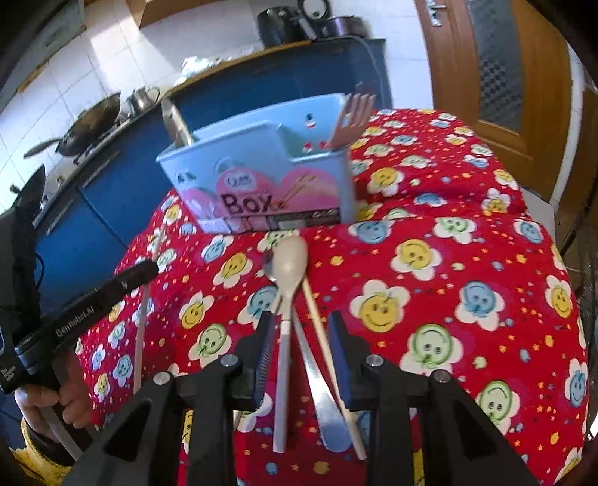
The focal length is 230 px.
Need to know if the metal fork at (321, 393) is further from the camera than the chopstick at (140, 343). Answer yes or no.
no
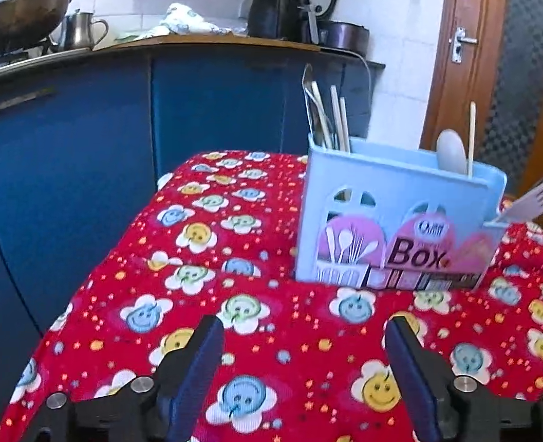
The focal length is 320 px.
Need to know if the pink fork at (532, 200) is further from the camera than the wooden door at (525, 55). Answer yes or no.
no
